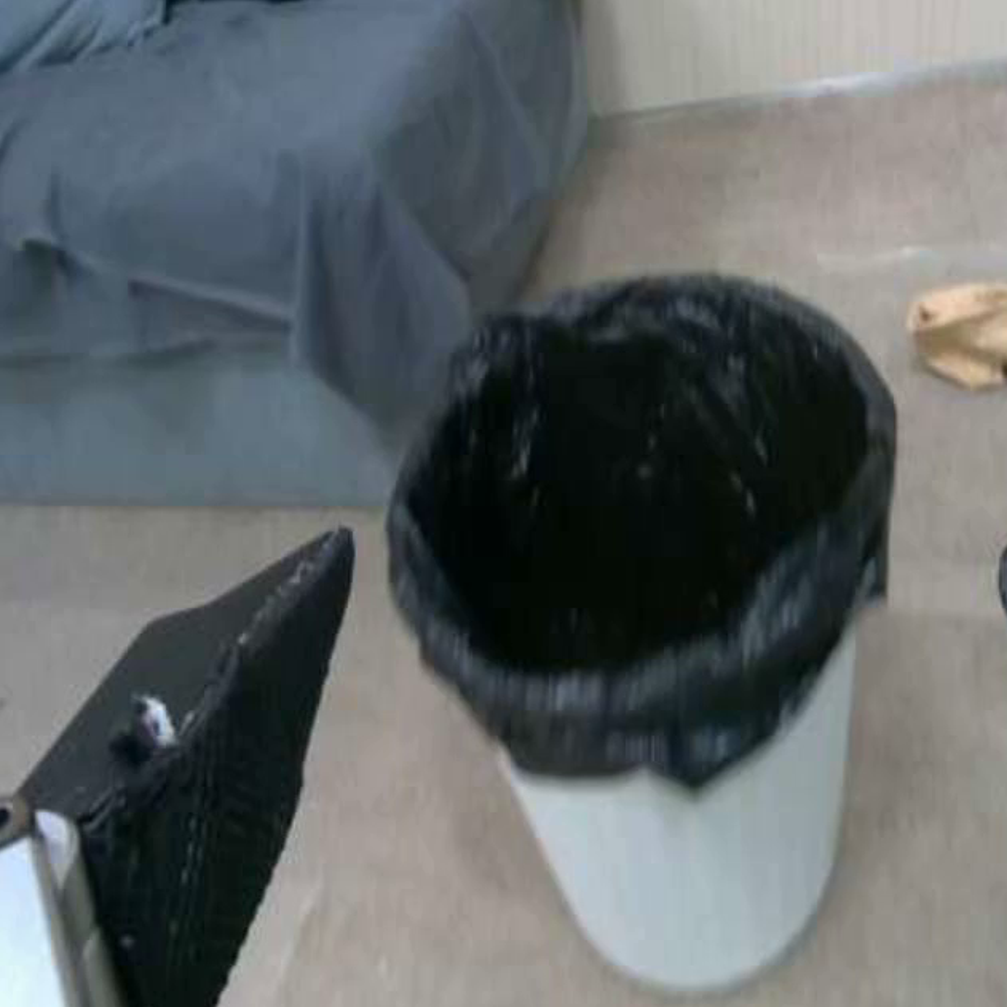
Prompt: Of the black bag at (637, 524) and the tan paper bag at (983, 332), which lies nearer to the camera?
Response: The black bag.

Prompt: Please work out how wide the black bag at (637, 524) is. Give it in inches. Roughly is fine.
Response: About 9 inches.

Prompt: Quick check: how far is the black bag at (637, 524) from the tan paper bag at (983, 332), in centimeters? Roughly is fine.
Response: About 41 centimeters.

